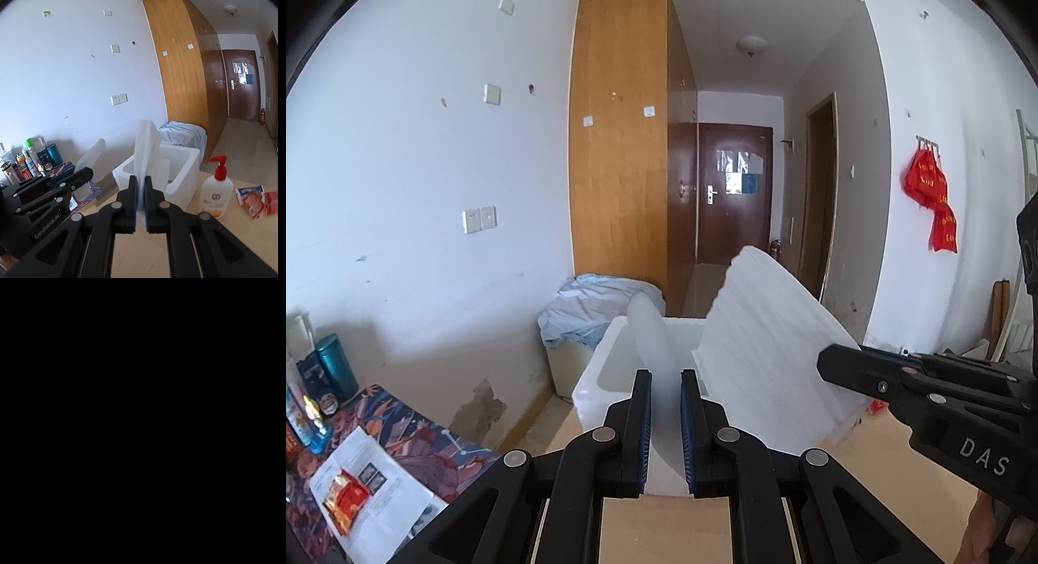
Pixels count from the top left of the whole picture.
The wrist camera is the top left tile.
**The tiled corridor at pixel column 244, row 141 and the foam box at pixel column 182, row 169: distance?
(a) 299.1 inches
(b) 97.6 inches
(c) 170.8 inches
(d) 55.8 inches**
b

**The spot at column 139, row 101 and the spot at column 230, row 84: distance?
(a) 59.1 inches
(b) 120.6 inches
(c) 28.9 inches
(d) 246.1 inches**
b

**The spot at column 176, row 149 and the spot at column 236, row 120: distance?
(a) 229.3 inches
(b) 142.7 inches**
b

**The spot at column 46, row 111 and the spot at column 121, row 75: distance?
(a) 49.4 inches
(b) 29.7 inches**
b

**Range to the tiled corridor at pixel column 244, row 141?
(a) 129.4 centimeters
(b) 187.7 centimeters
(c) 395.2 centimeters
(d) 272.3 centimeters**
b

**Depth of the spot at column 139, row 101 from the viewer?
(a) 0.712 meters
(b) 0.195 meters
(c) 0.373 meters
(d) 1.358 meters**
d

